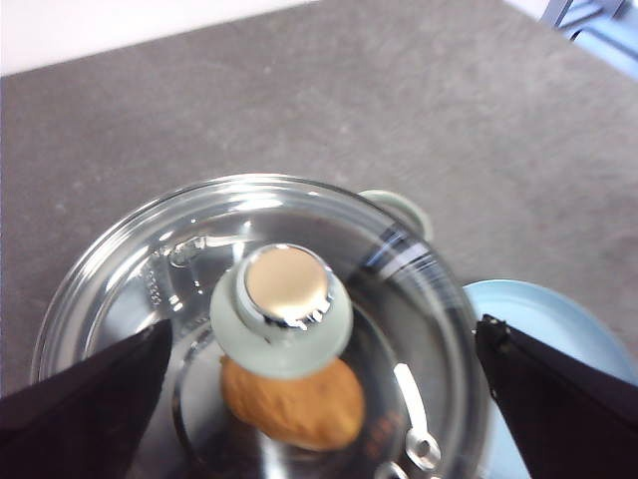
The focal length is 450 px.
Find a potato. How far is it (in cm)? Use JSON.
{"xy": [294, 404], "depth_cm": 26.5}
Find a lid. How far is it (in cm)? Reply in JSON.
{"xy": [150, 269], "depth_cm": 28.4}
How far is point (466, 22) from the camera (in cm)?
80.7
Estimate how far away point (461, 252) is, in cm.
48.8
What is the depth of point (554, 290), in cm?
47.7
